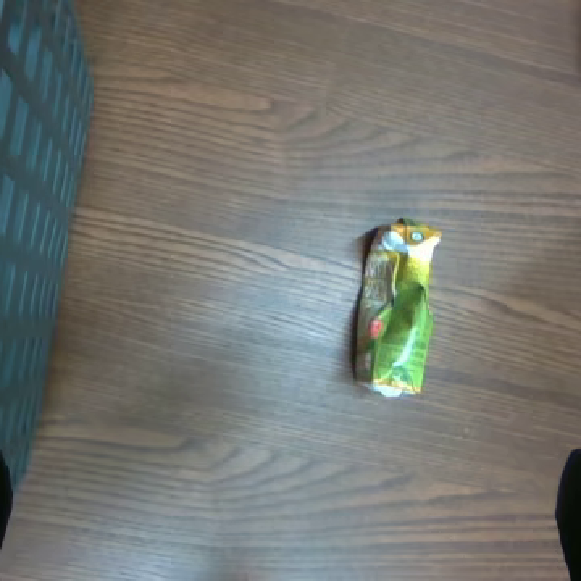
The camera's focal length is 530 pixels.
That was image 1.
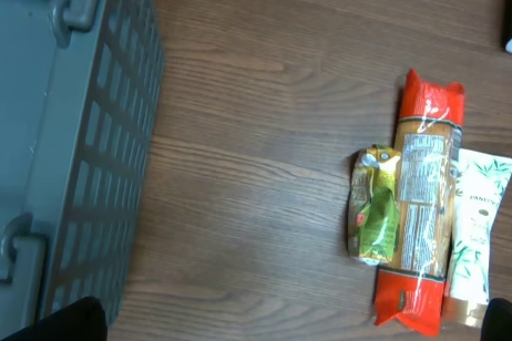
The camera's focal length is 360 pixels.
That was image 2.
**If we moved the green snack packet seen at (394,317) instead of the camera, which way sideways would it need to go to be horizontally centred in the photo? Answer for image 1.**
left

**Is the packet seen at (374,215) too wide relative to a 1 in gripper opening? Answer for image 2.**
yes

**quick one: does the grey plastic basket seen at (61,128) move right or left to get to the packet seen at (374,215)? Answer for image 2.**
right

